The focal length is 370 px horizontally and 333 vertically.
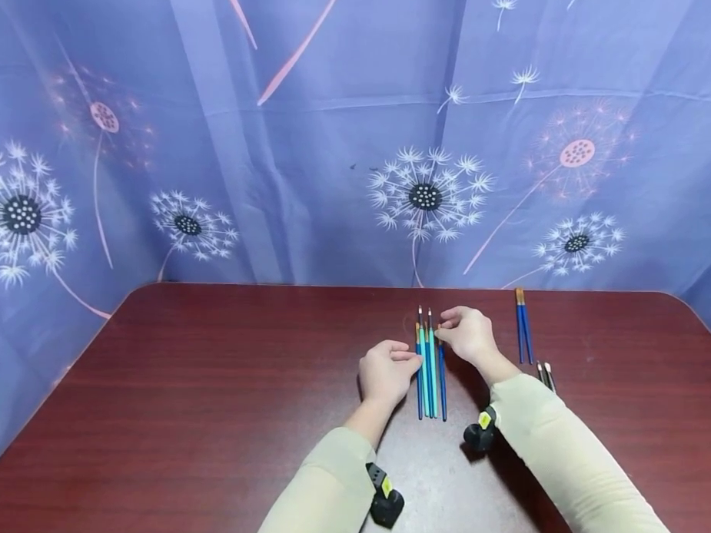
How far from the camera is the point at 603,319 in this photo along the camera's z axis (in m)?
0.588

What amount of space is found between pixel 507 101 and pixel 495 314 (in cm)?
37.6

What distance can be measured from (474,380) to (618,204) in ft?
1.179

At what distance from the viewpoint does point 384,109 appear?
434mm

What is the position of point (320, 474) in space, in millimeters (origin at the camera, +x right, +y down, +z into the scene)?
(-32, 221, 356)

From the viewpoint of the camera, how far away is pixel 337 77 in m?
0.410

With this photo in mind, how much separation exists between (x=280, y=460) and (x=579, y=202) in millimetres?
554

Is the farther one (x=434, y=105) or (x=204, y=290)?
(x=204, y=290)

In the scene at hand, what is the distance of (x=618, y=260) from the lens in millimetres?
586

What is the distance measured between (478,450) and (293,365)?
28.5 centimetres

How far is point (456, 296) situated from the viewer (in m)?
0.660

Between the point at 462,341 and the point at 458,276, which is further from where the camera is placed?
the point at 458,276

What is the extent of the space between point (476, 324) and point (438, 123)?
29.7cm

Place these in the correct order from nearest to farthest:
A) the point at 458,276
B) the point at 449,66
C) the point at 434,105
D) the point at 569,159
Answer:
the point at 449,66, the point at 434,105, the point at 569,159, the point at 458,276

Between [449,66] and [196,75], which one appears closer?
[449,66]

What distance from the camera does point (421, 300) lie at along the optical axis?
64.1cm

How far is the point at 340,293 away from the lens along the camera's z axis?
0.677 metres

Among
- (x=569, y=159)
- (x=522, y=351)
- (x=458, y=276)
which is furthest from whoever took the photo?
(x=458, y=276)

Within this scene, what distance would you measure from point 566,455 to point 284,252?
49.1 centimetres

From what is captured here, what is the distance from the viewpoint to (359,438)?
388 mm

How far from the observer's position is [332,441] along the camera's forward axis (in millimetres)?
388

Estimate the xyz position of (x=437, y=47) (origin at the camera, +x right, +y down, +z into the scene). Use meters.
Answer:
(0.085, -0.252, 0.369)

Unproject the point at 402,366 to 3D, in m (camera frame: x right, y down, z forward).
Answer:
(0.064, 0.152, 0.496)
